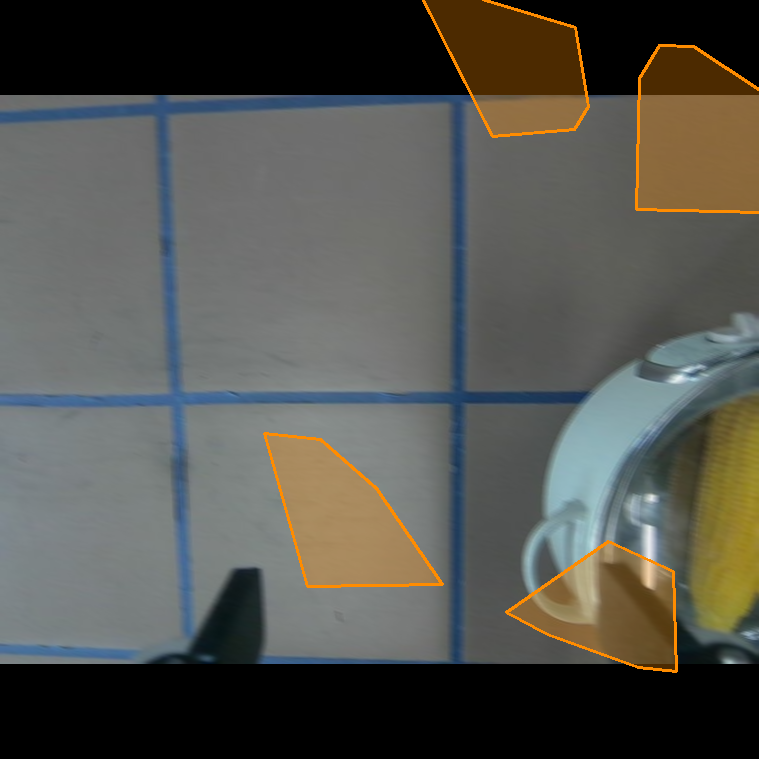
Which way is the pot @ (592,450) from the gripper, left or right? Right
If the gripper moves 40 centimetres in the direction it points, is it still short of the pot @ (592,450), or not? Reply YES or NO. NO
